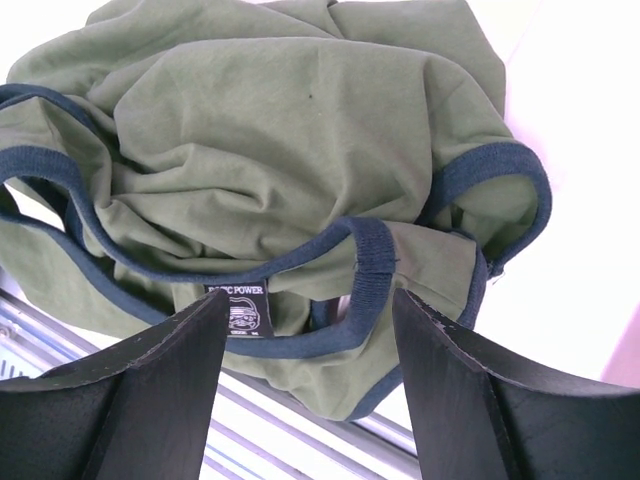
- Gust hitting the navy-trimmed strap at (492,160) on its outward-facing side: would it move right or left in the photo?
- left
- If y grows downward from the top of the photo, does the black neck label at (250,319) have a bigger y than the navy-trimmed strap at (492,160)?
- yes
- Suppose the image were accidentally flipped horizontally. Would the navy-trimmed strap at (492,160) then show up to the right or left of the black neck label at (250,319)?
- left
